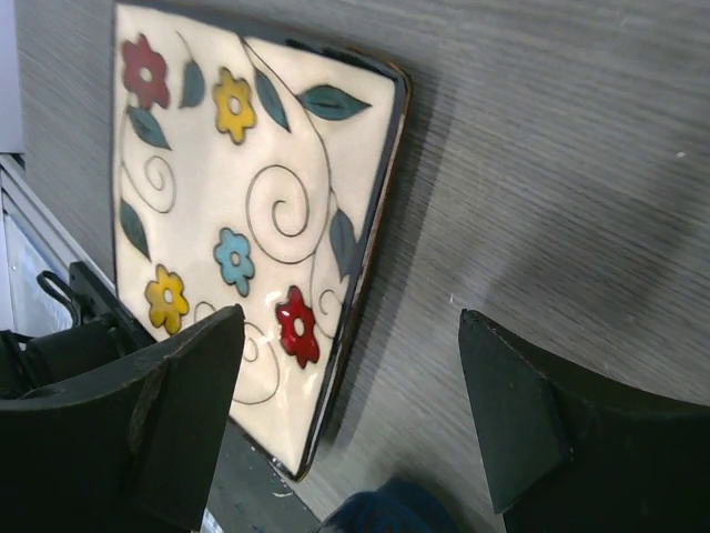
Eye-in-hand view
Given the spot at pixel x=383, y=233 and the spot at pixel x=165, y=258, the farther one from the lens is the spot at pixel x=165, y=258.
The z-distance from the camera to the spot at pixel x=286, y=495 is 27.0 cm.
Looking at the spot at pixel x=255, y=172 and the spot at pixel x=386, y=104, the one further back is the spot at pixel x=255, y=172.
